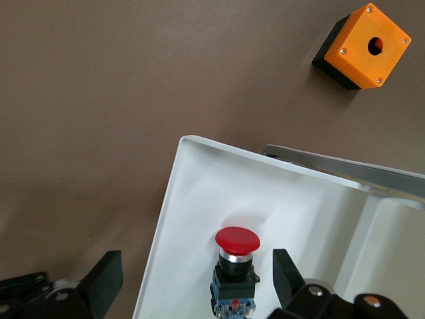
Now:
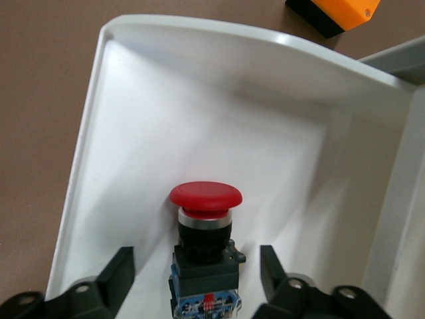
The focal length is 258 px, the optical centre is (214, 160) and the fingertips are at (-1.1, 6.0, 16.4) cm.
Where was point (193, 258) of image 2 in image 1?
[227, 277]
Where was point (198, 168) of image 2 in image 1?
[233, 217]
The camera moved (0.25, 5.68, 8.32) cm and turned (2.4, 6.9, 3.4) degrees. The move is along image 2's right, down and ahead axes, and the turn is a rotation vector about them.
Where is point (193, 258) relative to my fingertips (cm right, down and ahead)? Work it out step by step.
In image 1: (227, 277)
Lens distortion: small
Without the rotation = (227, 277) rotated by (-2.4, -6.9, -3.4) degrees = (203, 290)
Parallax in y = 290 - 258 = 32 px
Pixels from centre = 290 - 160 = 130 px
Depth = (focal length * move down - pixels from centre * move ahead) / parallax = (258 * 5.68 - 130 * 8.32) / 32 = (1465.44 - 1081.6) / 32 = 383.84 / 32 = 12.0 cm
Right of the camera = (x - centre x) * depth / focal length = (193 - 214) * 12.0 / 258 = -1.0 cm
Down from the camera = (y - centre y) * depth / focal length = (258 - 160) * 12.0 / 258 = 4.6 cm
From the fingertips = (right, down, depth) - fingertips = (-1.0, 4.6, 12.0) - (-1.1, 6.0, 16.4) = (0.1, -1.4, -4.4) cm
Would the fingertips close on that exact spot? maybe
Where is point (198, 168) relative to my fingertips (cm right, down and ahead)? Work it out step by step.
In image 1: (233, 217)
Lens distortion: small
Without the rotation = (233, 217) rotated by (-2.4, -6.9, -3.4) degrees = (206, 228)
Parallax in y = 228 - 168 = 60 px
Pixels from centre = 228 - 160 = 68 px
Depth = (focal length * move down - pixels from centre * move ahead) / parallax = (258 * 5.68 - 68 * 8.32) / 60 = (1465.44 - 565.76) / 60 = 899.68 / 60 = 15.0 cm
Right of the camera = (x - centre x) * depth / focal length = (198 - 214) * 15.0 / 258 = -0.9 cm
Down from the camera = (y - centre y) * depth / focal length = (168 - 160) * 15.0 / 258 = 0.5 cm
From the fingertips = (right, down, depth) - fingertips = (-0.9, 0.5, 15.0) - (-1.1, 6.0, 16.4) = (0.2, -5.5, -1.4) cm
Would the fingertips close on that exact spot? no
